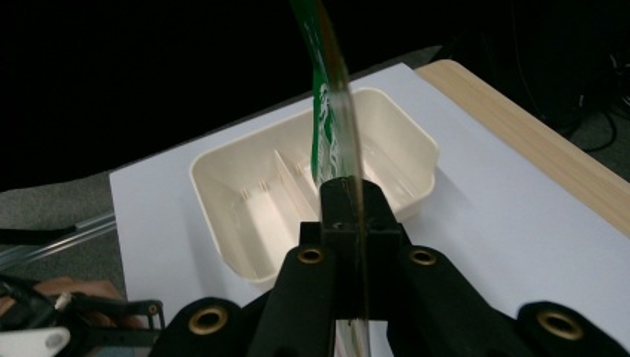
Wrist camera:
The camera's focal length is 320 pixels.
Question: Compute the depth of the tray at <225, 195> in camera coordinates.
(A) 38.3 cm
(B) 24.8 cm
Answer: (A) 38.3 cm

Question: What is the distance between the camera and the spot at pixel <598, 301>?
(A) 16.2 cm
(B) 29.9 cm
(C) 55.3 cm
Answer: (B) 29.9 cm

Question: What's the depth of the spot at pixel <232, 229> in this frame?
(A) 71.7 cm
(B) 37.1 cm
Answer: (B) 37.1 cm

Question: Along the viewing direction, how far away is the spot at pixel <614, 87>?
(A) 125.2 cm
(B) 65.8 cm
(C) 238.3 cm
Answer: (A) 125.2 cm

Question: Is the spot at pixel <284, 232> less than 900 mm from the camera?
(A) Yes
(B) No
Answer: (A) Yes

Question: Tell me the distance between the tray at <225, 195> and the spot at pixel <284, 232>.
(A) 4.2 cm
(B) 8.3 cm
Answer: (B) 8.3 cm

